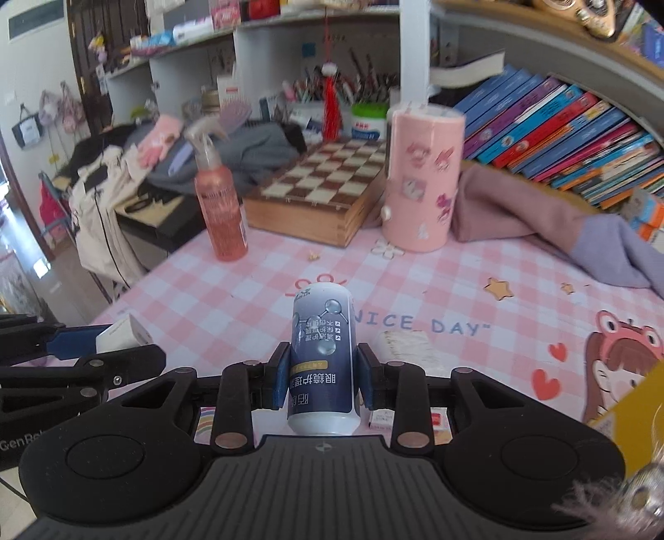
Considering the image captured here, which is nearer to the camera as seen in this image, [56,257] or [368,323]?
[368,323]

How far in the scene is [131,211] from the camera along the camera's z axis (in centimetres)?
46.4

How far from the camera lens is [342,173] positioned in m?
0.42

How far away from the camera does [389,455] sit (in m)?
0.05

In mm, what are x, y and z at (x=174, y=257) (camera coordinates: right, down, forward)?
(-195, -25, 379)

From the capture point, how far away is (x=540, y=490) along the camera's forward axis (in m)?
0.04

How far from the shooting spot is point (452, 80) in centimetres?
38.0

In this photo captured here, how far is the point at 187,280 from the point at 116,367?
0.24m

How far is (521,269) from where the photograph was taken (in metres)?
0.33

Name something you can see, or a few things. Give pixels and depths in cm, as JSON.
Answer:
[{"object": "pale eraser-like block", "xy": [400, 341], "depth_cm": 24.3}, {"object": "pink sticker-covered cylinder", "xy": [423, 179], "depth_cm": 29.7}, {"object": "wooden chessboard box", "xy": [319, 195], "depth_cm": 37.4}, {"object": "dark blue bottle", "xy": [321, 353], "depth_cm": 12.2}, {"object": "pink spray bottle", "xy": [220, 208], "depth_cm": 31.5}, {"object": "charger", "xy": [122, 335], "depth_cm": 13.9}]

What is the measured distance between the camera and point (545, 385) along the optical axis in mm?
216

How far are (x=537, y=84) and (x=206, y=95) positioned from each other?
0.91 metres

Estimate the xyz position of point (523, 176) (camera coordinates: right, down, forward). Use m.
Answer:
(0.355, -0.176, 0.441)

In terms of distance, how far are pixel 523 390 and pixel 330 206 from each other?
0.926ft

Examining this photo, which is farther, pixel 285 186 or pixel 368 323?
pixel 285 186

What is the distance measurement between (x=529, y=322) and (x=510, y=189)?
204 millimetres

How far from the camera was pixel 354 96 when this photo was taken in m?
0.61

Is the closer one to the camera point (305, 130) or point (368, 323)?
point (368, 323)
